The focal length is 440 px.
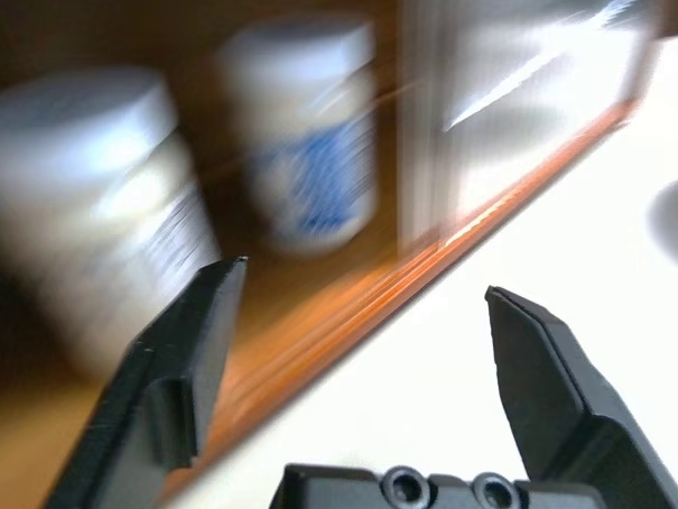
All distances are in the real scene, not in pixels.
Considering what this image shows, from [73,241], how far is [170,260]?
3.1cm

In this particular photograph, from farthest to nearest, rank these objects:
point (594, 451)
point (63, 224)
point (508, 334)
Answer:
point (63, 224)
point (508, 334)
point (594, 451)

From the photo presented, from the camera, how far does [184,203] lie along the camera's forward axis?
15.0 centimetres

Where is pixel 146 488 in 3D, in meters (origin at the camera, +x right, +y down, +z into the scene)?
(-0.030, 0.036, 0.068)

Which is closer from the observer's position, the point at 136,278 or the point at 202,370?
the point at 202,370

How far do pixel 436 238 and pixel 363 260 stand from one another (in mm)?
52

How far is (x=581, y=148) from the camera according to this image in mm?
309

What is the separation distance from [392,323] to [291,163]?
0.09m

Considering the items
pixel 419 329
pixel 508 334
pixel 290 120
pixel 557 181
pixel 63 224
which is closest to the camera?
pixel 508 334

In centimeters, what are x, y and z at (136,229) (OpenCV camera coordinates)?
(-6.2, -0.8, 13.5)

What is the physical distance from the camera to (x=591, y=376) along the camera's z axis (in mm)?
77

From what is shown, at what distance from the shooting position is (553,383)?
0.08 meters

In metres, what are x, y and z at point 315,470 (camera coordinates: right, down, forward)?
(-0.003, 0.031, 0.063)

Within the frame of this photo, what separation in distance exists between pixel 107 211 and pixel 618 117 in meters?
0.36

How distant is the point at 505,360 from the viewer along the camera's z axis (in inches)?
3.96

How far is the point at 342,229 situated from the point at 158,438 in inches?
5.48

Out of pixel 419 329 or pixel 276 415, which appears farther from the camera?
pixel 419 329

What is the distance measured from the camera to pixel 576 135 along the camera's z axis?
1.039 feet

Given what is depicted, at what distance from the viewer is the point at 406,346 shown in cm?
20.3

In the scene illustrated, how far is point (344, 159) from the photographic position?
18.6 cm

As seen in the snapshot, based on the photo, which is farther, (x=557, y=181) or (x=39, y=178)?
(x=557, y=181)

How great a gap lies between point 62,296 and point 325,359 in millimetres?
107

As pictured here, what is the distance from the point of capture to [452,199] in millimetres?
245
